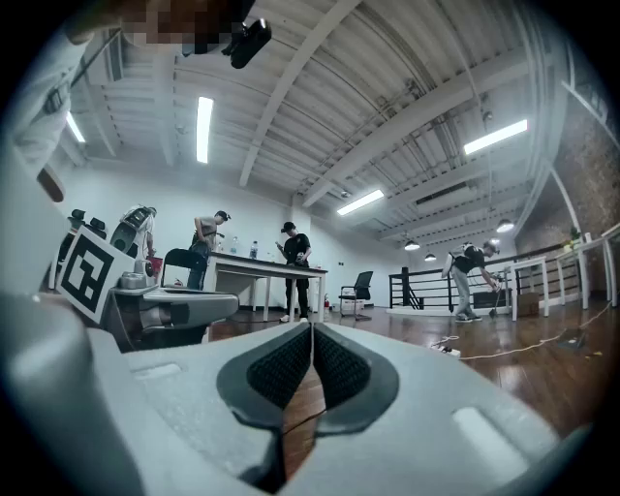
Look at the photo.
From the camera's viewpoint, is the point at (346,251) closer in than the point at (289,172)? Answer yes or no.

No

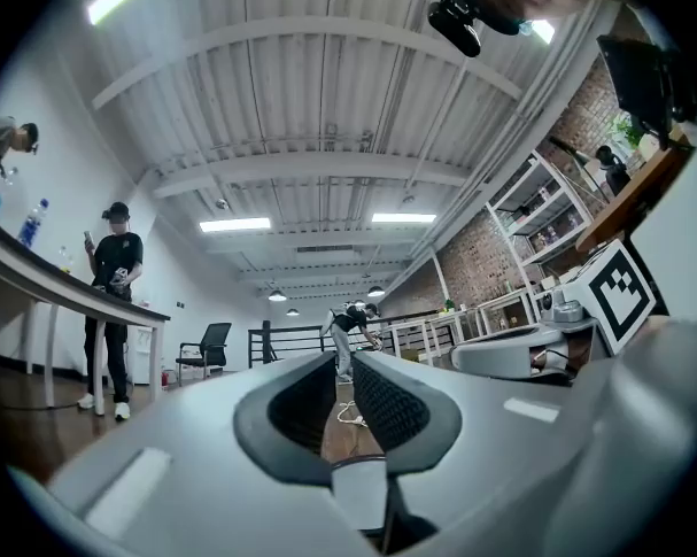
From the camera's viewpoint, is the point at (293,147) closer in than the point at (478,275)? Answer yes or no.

Yes

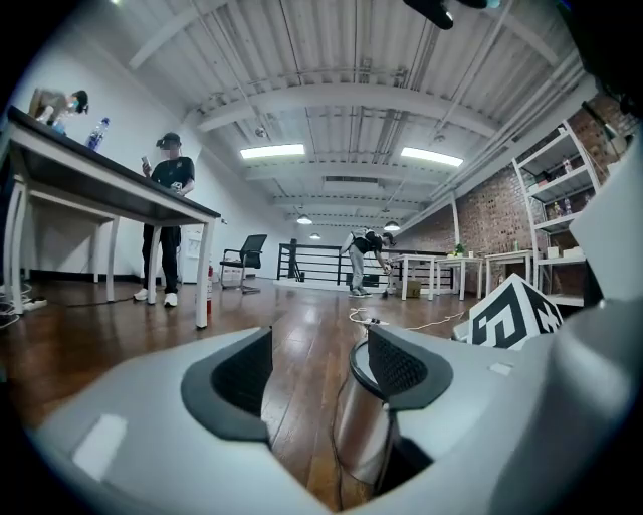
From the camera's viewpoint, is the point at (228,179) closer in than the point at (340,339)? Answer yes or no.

No

